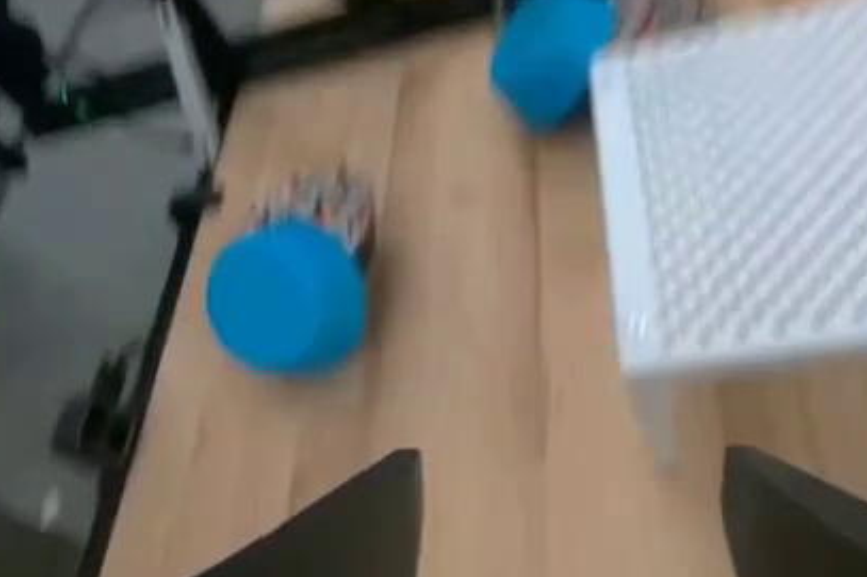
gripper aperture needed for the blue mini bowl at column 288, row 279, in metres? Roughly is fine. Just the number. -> 0.11
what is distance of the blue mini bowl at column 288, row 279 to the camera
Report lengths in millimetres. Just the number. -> 470
